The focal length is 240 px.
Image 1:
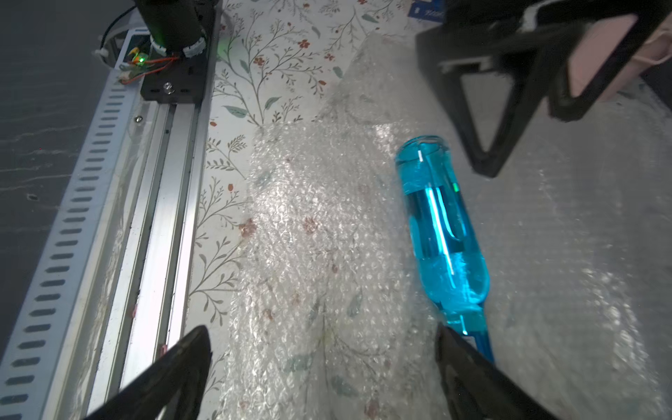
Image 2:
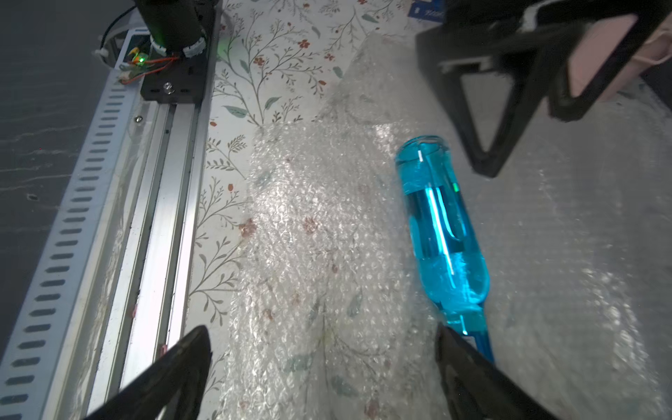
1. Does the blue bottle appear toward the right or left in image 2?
right
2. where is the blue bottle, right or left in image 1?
right
